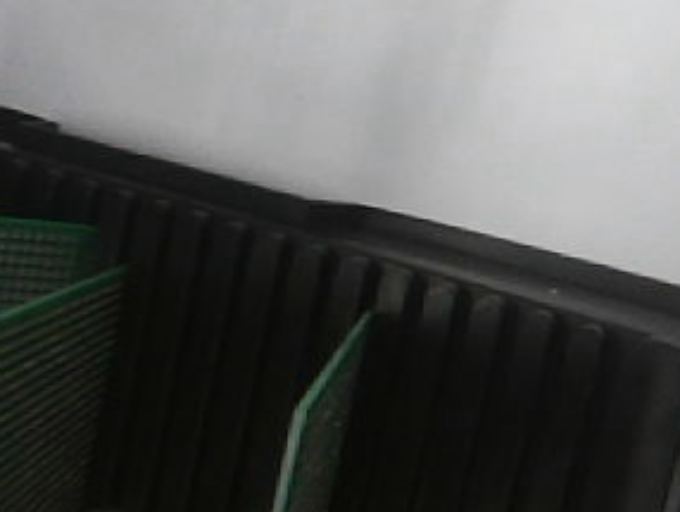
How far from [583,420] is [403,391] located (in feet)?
0.113

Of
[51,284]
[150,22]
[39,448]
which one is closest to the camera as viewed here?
[39,448]

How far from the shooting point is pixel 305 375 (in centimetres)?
22.4

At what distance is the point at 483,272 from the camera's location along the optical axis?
0.226 metres

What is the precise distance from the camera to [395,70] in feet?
0.847

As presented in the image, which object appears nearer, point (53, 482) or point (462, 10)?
point (53, 482)

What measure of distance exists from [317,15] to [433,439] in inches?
4.18

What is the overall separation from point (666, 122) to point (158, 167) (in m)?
0.109

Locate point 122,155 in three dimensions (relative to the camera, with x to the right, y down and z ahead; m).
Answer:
(-0.048, -0.022, 0.266)

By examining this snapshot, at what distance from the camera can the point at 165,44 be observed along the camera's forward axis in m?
0.285

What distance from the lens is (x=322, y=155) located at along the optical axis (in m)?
0.264

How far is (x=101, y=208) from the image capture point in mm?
248

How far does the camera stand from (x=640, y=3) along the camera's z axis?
0.774ft

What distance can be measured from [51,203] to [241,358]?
57 millimetres

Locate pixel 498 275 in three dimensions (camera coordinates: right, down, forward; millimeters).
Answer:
(31, 4, 228)

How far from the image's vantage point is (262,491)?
0.747 ft

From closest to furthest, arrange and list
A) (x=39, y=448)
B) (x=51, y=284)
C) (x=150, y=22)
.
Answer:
(x=39, y=448)
(x=51, y=284)
(x=150, y=22)

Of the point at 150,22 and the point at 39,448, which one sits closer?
the point at 39,448

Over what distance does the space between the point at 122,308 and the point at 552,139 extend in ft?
0.315

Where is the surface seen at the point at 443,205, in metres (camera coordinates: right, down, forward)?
(0.022, -0.011, 0.250)

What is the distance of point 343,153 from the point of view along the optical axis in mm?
262
